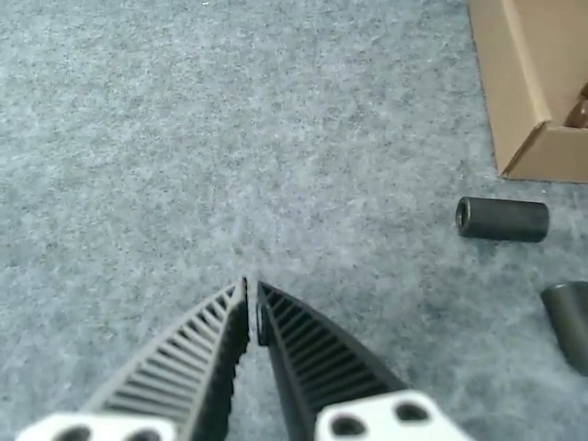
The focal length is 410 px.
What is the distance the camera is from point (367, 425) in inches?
2.85

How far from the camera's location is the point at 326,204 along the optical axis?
20.9cm

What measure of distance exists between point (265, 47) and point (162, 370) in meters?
0.22

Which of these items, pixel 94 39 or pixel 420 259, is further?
pixel 94 39

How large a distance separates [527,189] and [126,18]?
27.2 centimetres

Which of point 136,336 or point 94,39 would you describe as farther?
point 94,39

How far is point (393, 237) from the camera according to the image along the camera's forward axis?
20.0 centimetres

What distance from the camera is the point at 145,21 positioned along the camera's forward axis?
0.28m

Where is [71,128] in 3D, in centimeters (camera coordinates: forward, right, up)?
(24.0, -12.8, 5.5)

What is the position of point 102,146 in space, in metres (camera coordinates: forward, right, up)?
(0.233, -0.107, 0.043)

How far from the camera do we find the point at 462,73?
250 mm

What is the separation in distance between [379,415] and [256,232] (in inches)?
5.41

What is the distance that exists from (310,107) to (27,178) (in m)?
0.16

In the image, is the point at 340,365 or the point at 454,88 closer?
the point at 340,365

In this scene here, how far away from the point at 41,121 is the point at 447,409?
0.853ft

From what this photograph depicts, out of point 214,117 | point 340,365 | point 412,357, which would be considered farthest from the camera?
point 214,117

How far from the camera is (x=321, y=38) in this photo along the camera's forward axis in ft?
0.86

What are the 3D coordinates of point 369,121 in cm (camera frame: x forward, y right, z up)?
(23.4, 4.4, 5.8)

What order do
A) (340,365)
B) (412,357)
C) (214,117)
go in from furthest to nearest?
(214,117)
(412,357)
(340,365)

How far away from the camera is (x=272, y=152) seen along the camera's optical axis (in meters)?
0.23

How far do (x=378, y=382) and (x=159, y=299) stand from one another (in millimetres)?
131

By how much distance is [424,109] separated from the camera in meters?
0.24

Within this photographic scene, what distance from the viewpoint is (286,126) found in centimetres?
23.4
